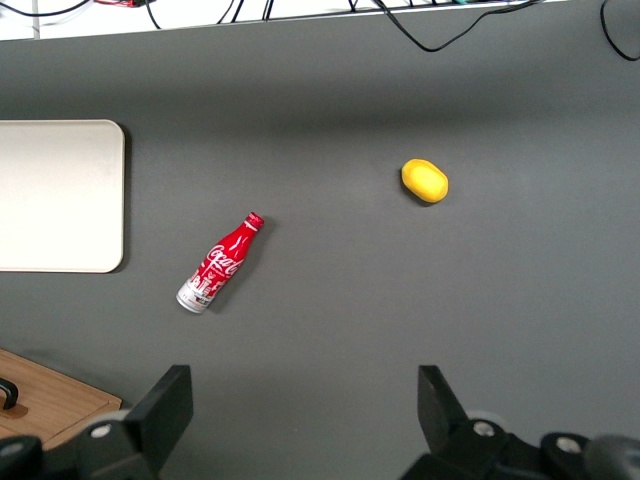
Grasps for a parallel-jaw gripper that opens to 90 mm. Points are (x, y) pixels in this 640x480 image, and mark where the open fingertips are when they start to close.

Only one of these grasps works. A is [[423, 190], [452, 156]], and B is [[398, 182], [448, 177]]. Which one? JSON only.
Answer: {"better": "B", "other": "finger_hits_object"}

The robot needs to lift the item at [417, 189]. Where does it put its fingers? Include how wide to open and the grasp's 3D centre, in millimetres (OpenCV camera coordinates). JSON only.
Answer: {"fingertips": [[409, 198], [437, 164]], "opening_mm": 74, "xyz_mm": [165, -98, 643]}

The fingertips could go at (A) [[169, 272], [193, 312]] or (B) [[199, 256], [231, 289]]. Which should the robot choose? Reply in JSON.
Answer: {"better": "B", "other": "slips"}

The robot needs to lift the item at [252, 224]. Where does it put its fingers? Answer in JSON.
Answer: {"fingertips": [[208, 249], [240, 276]]}

